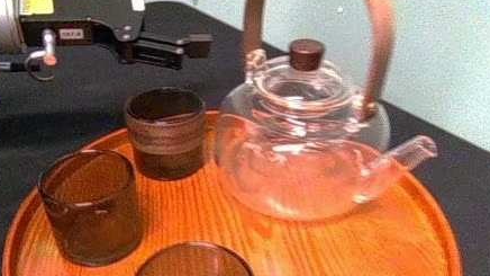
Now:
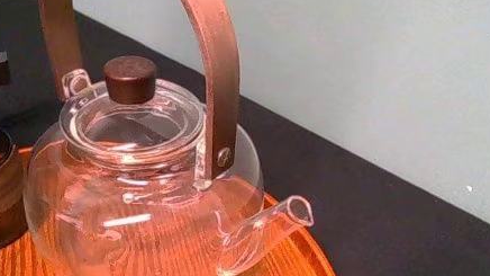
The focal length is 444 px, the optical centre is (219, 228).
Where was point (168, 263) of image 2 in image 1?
[316, 186]
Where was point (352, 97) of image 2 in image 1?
[457, 86]
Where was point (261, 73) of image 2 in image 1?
hidden
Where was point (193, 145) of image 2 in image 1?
[347, 102]
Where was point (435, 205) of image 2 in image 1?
out of view
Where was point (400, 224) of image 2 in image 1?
out of view
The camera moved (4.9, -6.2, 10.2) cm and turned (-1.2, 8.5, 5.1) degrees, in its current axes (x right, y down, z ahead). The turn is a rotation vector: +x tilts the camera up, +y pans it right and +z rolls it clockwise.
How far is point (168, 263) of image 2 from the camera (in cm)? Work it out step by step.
In image 1: (316, 186)
Lens distortion: small
Without the rotation = (316, 186) rotated by (1.2, -8.5, -5.1) degrees = (244, 172)
Disparity in y = 172 − 263 = -91 px
Pixels from centre = 172 − 228 = -56 px
Depth = (focal length × move down − pixels from centre × move ahead) ÷ disparity = (444 × (-6.2) − (-56) × 10.2) ÷ (-91) = (-2752.8 − (-571.2)) ÷ (-91) = -2181.6 ÷ (-91) = 24.0 cm
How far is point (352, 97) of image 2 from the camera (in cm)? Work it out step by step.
In image 1: (457, 86)
Lens distortion: small
Without the rotation = (457, 86) rotated by (1.2, -8.5, -5.1) degrees = (366, 68)
Disparity in y = 68 − 97 = -29 px
Pixels from centre = 68 − 228 = -160 px
Depth = (focal length × move down − pixels from centre × move ahead) ÷ disparity = (444 × (-6.2) − (-160) × 10.2) ÷ (-29) = (-2752.8 − (-1632)) ÷ (-29) = -1120.8 ÷ (-29) = 38.6 cm
